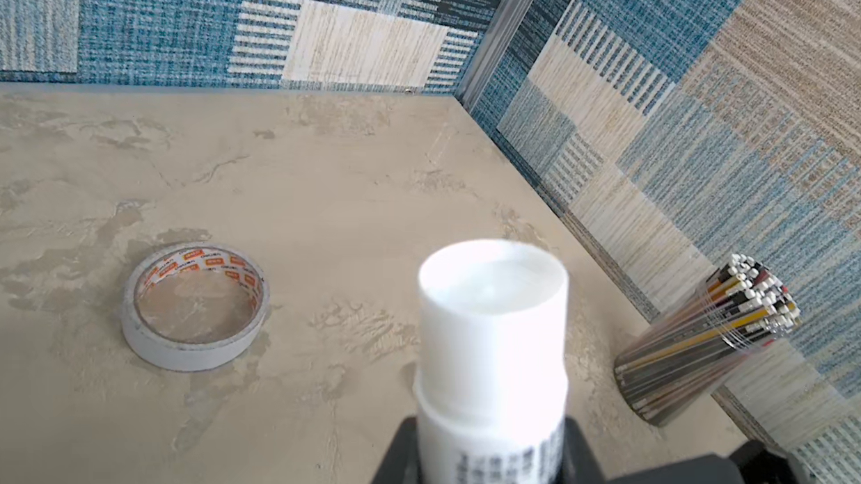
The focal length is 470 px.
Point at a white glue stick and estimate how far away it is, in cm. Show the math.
Location: (491, 381)
Edges: (418, 424), (561, 425)
Size in pixels = √((561 − 418)² + (425 − 424)²) = 143 px
Physical size ≈ 2.2 cm
Depth = focal length × physical size ÷ size in pixels = 470 × 2.2 ÷ 143 = 7.2 cm
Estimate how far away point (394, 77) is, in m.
0.753
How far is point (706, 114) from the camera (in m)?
0.638
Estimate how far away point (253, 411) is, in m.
0.327
